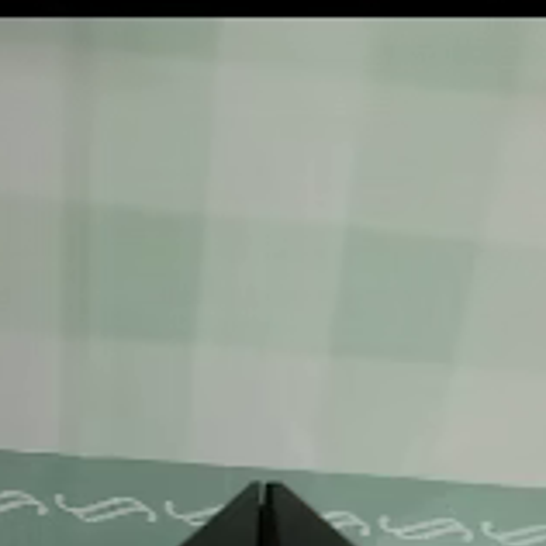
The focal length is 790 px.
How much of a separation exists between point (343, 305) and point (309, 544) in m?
0.11

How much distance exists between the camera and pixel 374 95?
0.762ft

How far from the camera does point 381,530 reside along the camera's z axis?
277 mm

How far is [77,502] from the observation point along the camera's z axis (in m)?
0.26

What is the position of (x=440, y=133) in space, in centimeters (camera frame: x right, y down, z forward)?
(4.9, -4.0, 23.7)

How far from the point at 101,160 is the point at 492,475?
0.17 metres

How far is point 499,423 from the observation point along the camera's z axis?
0.874ft

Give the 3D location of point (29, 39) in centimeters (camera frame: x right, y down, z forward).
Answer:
(-6.6, -6.2, 21.9)

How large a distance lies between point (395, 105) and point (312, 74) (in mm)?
26

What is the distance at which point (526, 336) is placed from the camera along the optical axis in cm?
25.9

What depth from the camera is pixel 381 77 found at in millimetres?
231

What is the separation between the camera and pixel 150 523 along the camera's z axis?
269mm

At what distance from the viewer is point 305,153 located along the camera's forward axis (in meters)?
0.23

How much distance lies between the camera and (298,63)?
8.97 inches

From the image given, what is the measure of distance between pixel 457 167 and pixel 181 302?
9.2 centimetres

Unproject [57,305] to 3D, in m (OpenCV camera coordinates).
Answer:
(-0.066, 0.010, 0.242)

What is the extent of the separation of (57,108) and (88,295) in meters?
0.06

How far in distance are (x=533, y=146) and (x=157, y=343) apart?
0.420 feet
